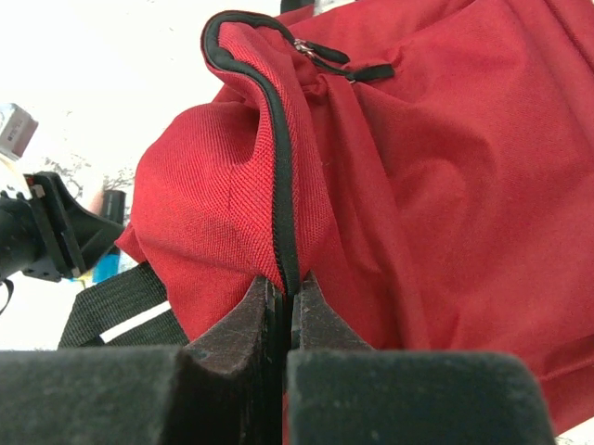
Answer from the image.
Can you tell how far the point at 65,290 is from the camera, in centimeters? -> 47.4
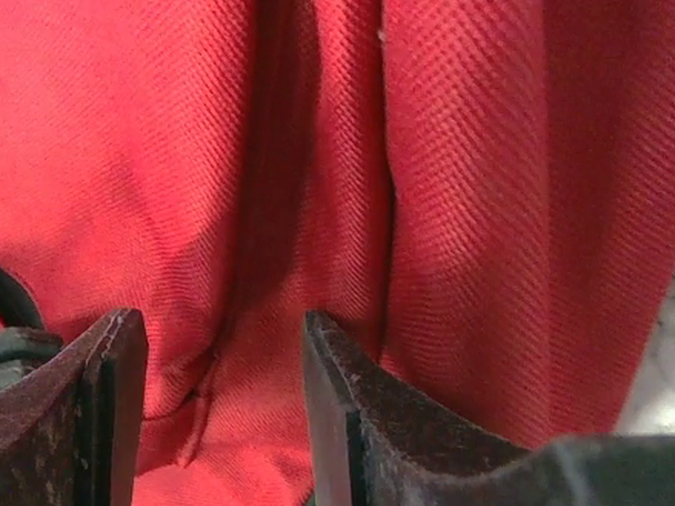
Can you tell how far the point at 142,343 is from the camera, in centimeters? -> 13.9
